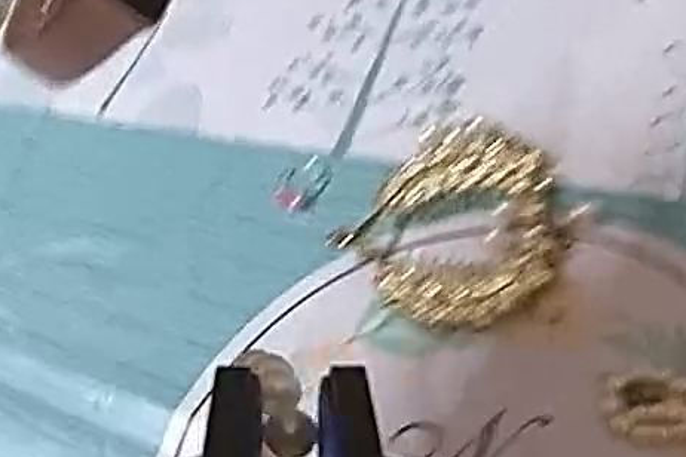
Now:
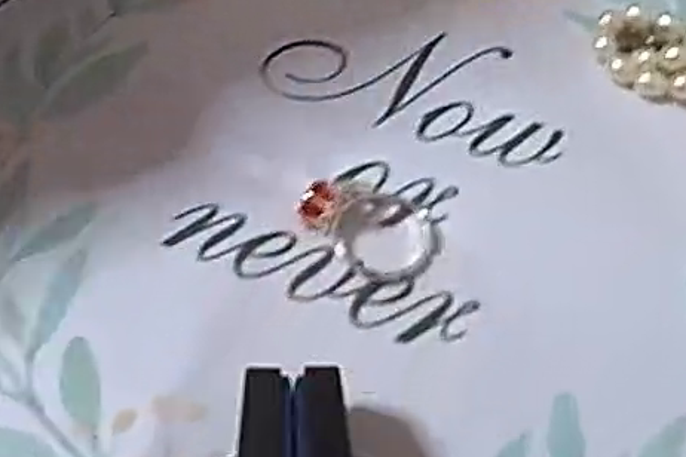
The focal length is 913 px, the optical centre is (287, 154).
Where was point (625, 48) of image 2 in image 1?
[630, 404]
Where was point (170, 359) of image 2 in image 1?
out of view
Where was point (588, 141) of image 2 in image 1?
out of view
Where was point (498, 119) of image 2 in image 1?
out of view
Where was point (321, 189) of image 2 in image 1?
out of view
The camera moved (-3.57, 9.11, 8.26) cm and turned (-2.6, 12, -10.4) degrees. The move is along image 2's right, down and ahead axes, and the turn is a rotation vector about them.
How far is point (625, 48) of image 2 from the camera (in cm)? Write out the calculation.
Match in image 1: (630, 404)
Lens distortion: too large to triangulate
Estimated depth: about 17.1 cm
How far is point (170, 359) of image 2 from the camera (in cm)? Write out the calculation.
Match in image 1: out of view, so can't triangulate
Estimated depth: about 14.1 cm
